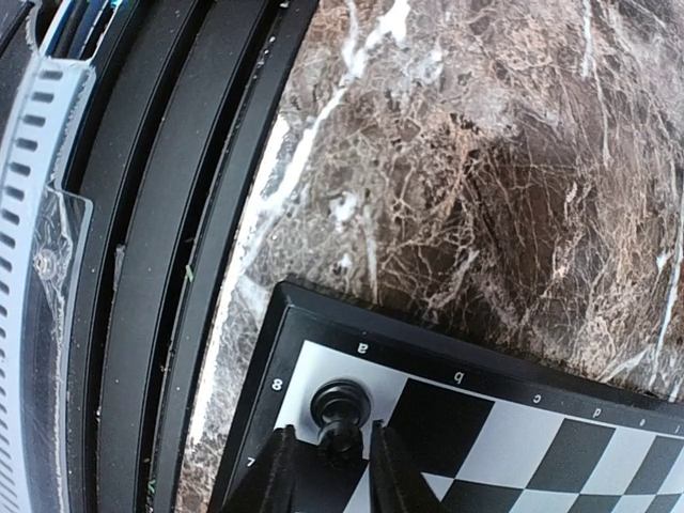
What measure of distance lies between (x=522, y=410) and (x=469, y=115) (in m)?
0.102

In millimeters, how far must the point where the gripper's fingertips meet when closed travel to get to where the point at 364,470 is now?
24

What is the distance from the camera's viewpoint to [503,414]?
0.103 meters

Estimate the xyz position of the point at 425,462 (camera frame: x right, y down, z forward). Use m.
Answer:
(0.031, 0.067, 0.105)

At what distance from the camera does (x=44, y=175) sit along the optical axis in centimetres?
11.6

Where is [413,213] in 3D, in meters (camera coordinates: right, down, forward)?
(0.026, -0.014, 0.117)

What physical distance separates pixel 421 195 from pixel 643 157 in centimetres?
10.7

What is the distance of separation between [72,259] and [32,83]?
0.288 feet

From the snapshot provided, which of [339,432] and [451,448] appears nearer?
[339,432]

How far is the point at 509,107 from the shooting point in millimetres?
115

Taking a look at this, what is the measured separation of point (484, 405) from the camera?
103mm

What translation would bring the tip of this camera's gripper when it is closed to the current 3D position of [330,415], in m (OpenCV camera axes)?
(-0.001, -0.008, 0.002)

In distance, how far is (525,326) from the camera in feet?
0.389

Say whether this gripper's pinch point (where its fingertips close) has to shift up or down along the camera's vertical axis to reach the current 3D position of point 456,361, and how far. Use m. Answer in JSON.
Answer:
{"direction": "up", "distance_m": 0.020}

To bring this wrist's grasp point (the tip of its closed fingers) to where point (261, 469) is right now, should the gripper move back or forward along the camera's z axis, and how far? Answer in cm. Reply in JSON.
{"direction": "back", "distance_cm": 2.3}

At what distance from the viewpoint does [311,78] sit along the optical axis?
116 mm

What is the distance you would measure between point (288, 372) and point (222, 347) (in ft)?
0.099

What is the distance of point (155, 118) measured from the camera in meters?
0.118

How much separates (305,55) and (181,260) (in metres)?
0.084

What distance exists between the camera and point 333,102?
11.6 cm

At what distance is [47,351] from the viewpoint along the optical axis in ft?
0.392

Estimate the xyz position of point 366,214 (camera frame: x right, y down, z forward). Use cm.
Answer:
(1.1, -1.4, 11.8)

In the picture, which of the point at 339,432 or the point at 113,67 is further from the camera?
the point at 113,67

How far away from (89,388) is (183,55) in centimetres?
13.9
